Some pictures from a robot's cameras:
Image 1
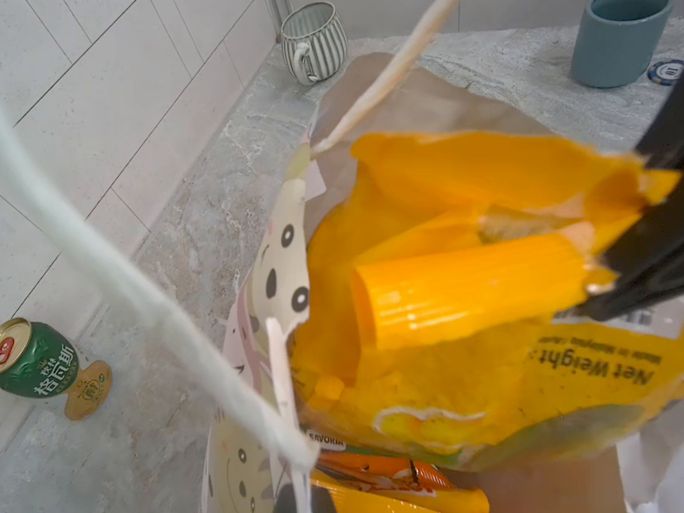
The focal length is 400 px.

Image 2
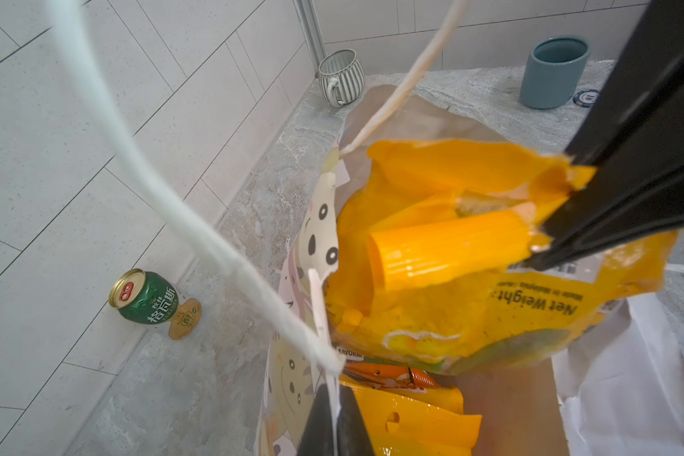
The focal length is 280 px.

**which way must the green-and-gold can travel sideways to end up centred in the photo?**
right

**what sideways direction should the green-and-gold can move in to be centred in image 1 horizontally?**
right

